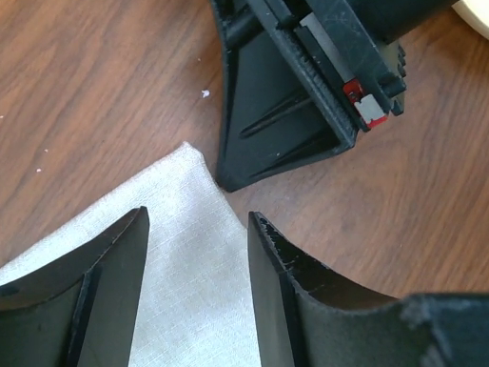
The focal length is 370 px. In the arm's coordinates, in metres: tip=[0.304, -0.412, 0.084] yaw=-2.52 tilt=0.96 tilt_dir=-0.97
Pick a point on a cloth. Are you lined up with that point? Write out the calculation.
Cloth: at (195, 336)
Where the gripper would land, going straight down: (197, 215)
Gap right in the image ~ -0.001 m
Gap up in the image ~ -0.066 m
Image right, in the arm's axes = (cos(yaw), sin(yaw)) = (cos(-2.52), sin(-2.52)) = (-0.813, -0.582)
Image up, in the arm's axes = (-sin(yaw), cos(yaw)) = (0.582, -0.813)
Move = gap right * image right + gap up * image up = -0.001 * (-0.813, -0.582) + (-0.066) * (0.582, -0.813) = (-0.038, 0.054) m
New position = tip + move = (0.304, -0.412) + (-0.038, 0.054) = (0.266, -0.358) m
Distance to move = sqrt((-0.038)**2 + 0.054**2) = 0.066 m
Lined up (within 0.02 m)? 0.066 >= 0.02, so no
